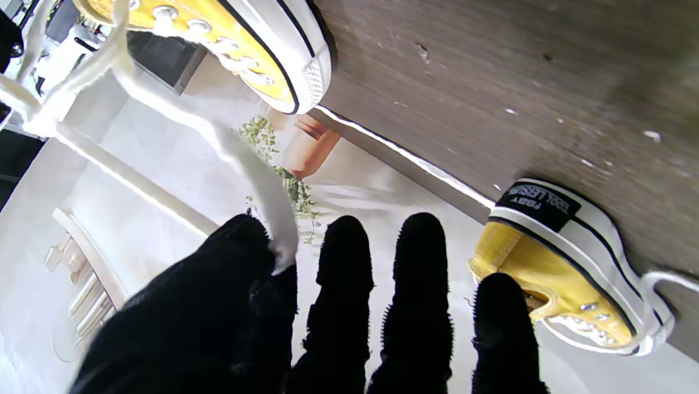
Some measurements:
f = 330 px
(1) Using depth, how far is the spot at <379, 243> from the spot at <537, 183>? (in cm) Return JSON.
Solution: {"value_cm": 31.8}
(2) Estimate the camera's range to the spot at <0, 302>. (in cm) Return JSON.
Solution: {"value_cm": 71.5}
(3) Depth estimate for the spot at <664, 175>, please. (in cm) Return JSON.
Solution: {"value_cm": 11.7}
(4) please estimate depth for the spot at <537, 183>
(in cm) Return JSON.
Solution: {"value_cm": 18.6}
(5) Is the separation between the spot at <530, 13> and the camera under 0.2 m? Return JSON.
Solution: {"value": true}
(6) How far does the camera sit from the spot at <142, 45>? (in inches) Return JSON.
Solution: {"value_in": 30.0}
